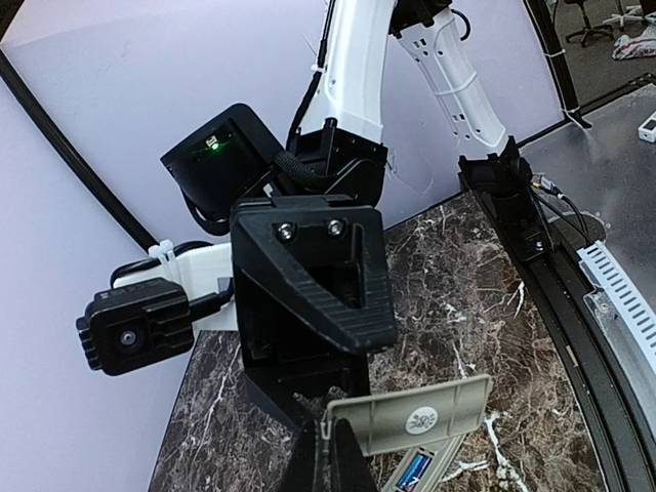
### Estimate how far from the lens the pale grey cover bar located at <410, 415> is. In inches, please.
Looks like 3.8 in.

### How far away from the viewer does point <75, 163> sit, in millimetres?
That's 718 mm.

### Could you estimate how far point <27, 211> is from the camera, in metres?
It's roughly 0.570 m from the lens.

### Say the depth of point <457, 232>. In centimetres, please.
It's 57.3 cm away.

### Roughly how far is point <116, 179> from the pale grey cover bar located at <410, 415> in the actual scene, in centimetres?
Roughly 89.0 cm in a straight line.

